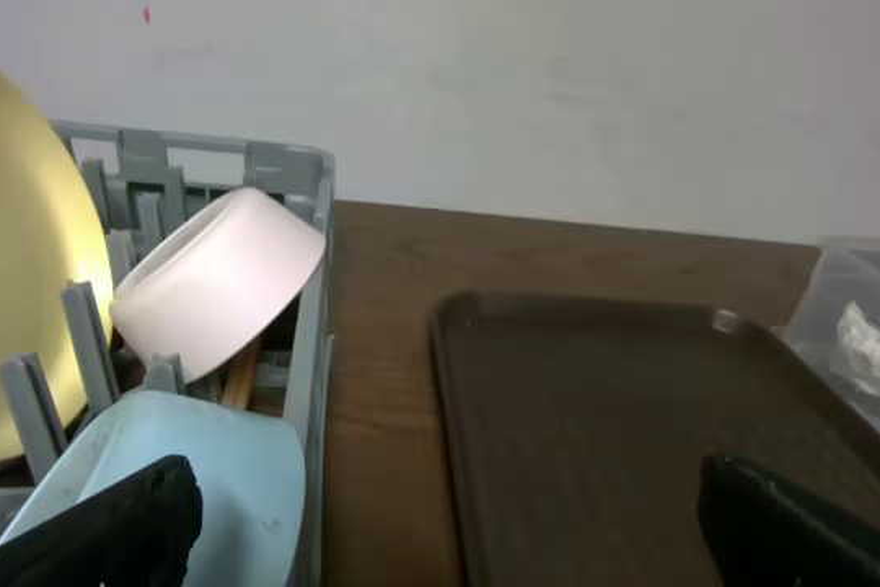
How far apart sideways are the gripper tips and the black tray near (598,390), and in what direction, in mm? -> 111 right
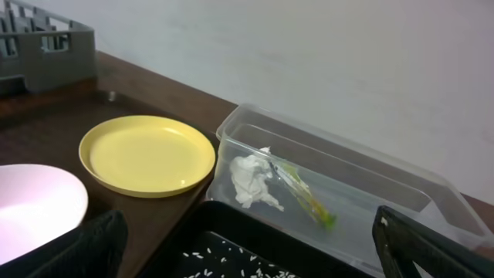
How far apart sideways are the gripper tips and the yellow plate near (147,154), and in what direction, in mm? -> 148 left
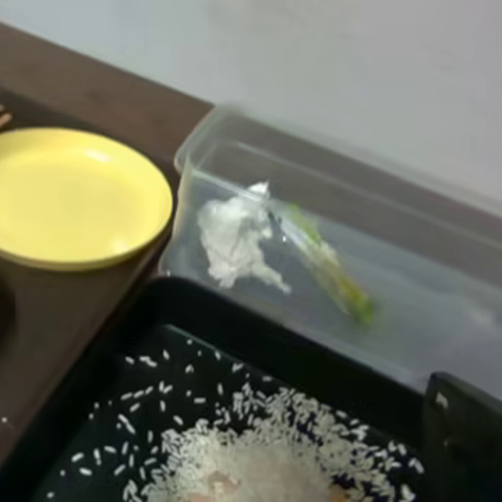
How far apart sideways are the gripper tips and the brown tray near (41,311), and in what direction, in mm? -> 102 left
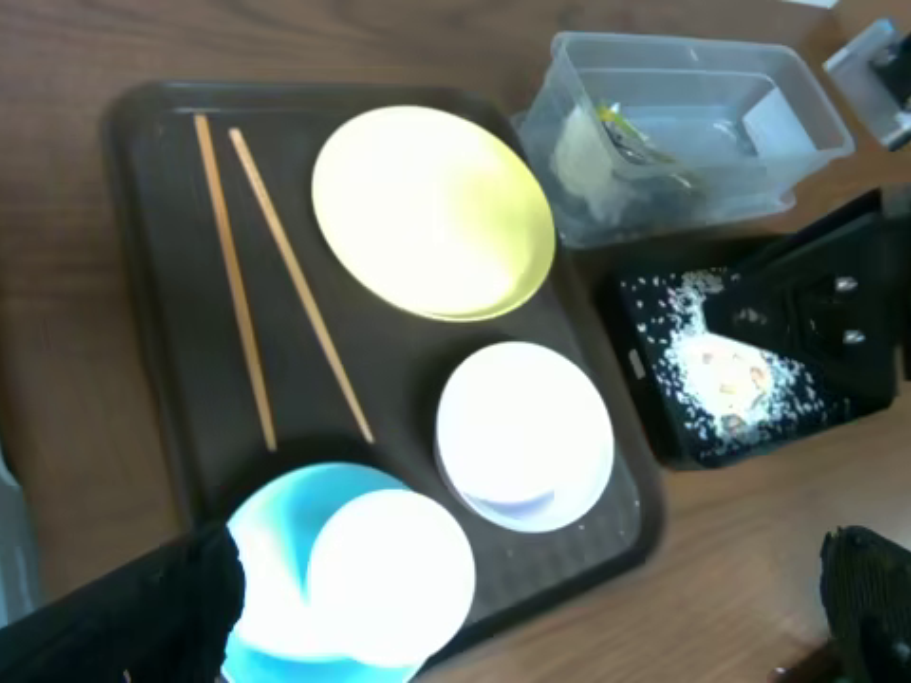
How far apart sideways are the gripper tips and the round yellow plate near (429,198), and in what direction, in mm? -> 76 left
